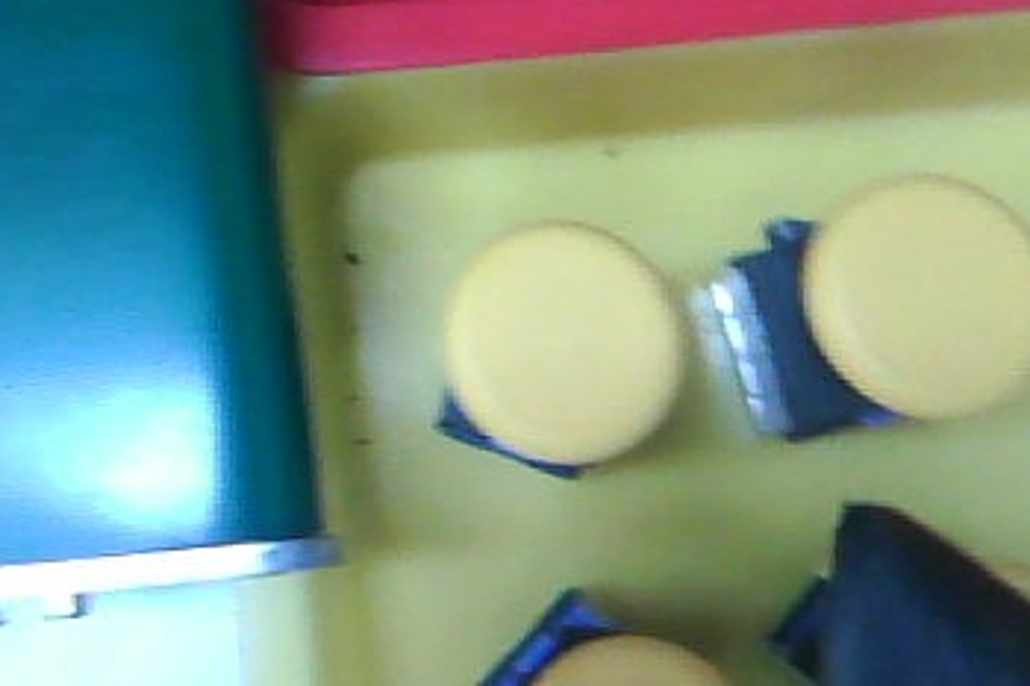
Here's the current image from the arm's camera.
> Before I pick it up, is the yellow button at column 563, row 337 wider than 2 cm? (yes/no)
Yes.
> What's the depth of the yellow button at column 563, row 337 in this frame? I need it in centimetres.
22.8 cm.
